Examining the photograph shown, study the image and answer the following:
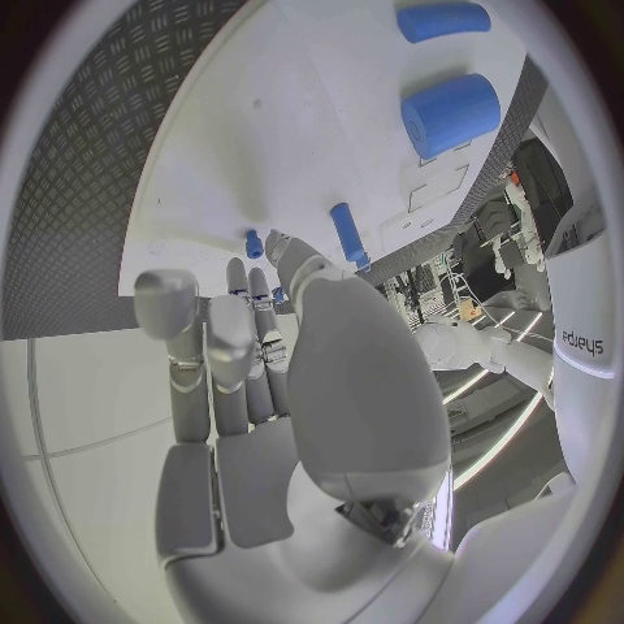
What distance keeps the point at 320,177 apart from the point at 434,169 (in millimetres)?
117

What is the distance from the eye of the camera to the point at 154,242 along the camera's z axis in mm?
93

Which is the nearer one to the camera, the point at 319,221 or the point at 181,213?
the point at 181,213

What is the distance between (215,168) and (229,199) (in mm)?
24

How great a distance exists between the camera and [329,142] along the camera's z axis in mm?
87

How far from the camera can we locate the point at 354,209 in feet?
0.52

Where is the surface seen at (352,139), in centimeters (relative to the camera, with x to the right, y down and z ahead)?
(3.0, -8.8, 9.0)

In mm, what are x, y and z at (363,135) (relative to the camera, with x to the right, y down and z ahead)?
(37, -90, 88)

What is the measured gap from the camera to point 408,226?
0.23 m

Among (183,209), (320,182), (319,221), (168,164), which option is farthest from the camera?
(319,221)

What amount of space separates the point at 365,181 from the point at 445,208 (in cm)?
19.2

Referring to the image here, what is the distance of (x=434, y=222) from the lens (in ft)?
0.81

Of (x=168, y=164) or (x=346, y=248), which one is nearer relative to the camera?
(x=168, y=164)

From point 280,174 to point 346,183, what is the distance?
0.186 ft

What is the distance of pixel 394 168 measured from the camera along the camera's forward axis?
0.392 feet

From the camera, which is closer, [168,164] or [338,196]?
[168,164]

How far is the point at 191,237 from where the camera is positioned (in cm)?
11.1

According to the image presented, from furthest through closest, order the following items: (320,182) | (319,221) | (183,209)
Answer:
1. (319,221)
2. (320,182)
3. (183,209)

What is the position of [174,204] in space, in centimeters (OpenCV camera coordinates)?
(-7.8, -5.1, 8.0)

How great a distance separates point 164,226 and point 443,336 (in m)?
0.52

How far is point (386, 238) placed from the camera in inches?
9.86

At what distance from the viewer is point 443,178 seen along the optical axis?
0.14 meters

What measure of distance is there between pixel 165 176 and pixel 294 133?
7.1 cm
